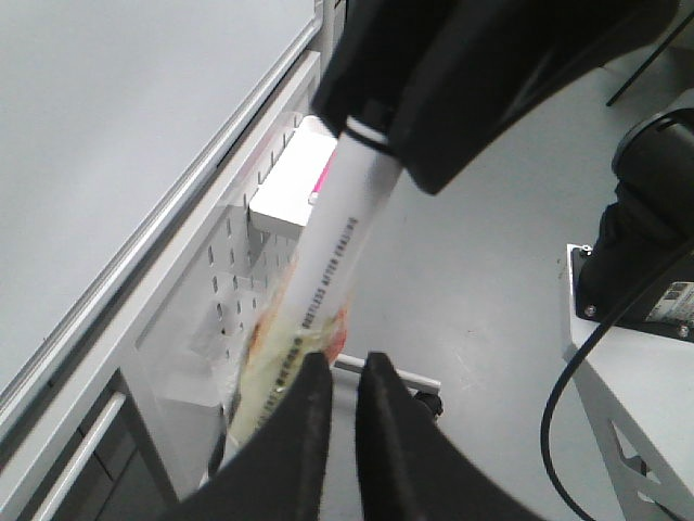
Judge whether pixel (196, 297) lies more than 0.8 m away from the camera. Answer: no
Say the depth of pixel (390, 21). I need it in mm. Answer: 103 mm
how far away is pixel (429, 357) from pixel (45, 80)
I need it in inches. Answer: 44.7 in
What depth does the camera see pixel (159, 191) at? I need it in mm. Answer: 360 mm
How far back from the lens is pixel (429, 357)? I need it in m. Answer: 1.267 m
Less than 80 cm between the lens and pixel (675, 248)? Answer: yes
